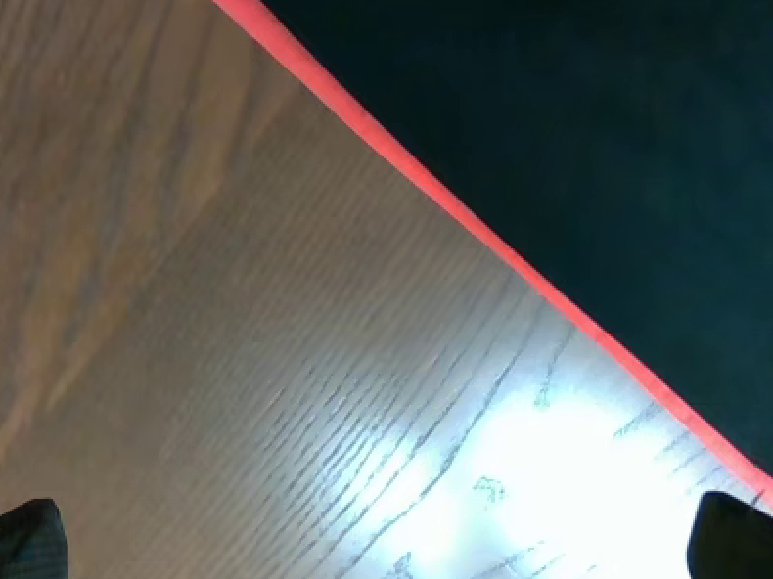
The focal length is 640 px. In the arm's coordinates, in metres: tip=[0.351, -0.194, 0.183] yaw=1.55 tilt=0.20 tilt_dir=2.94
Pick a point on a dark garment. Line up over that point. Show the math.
Dark garment: pixel (715, 132)
Going straight down, the gripper lands at: (358, 295)
Gap right in the image ≈ 0.148 m
Gap up in the image ≈ 0.071 m
Image right, in the arm's axes = (cos(yaw), sin(yaw)) = (cos(1.55), sin(1.55)) = (0.021, 1.000)
Image up, in the arm's axes = (-sin(yaw), cos(yaw)) = (-1.000, 0.021)
Move = gap right × image right + gap up × image up = 0.148 × (0.021, 1.000) + 0.071 × (-1.000, 0.021) = (-0.068, 0.149) m
Goal = tip + move = (0.351, -0.194) + (-0.068, 0.149) = (0.283, -0.045) m
Length of the move = √((-0.068)² + 0.149²) = 0.164 m
Lined up before the move (within 0.02 m)? 0.164 ≥ 0.02, so no
